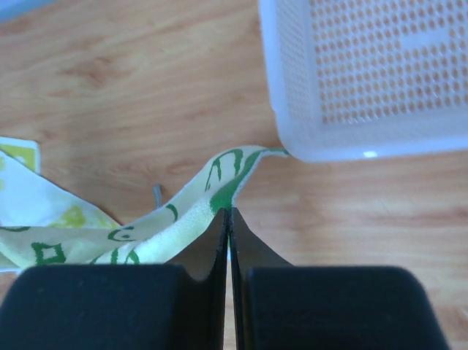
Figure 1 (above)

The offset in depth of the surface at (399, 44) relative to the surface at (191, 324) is 30.8 centimeters.
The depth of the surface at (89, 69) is 50.8 centimeters.
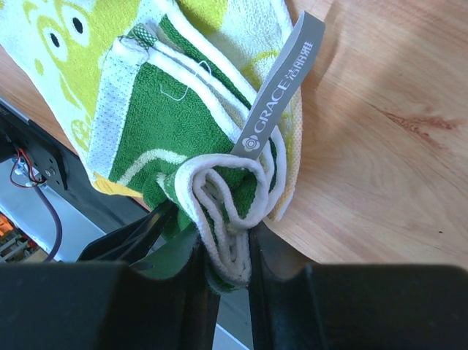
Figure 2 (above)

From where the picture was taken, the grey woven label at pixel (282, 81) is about 10.8 centimeters away.
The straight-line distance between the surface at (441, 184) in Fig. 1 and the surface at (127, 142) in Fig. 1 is 47.4 centimeters.
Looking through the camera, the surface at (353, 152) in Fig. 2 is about 12.6 centimeters away.
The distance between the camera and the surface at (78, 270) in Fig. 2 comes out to 3.3 centimeters.
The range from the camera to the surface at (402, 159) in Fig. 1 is 36.5 centimeters.
